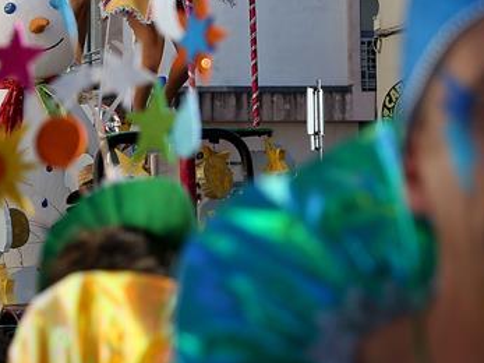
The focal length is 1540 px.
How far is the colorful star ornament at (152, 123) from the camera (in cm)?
382.8
